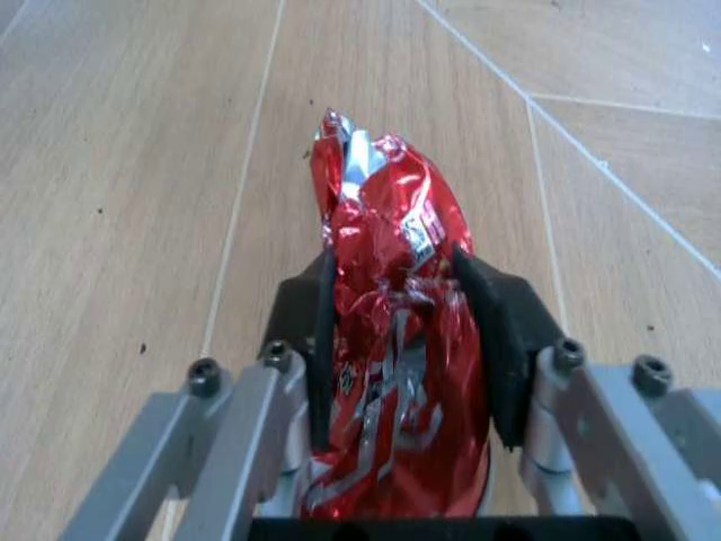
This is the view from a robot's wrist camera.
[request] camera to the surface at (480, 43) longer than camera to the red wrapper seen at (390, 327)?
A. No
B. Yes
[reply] B
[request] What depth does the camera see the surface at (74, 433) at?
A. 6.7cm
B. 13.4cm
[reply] B
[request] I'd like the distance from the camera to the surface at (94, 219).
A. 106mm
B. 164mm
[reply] B
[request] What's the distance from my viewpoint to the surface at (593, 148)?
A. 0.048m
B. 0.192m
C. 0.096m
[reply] B
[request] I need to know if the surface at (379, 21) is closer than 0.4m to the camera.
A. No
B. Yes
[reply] B
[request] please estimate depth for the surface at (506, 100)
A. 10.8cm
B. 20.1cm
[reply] B
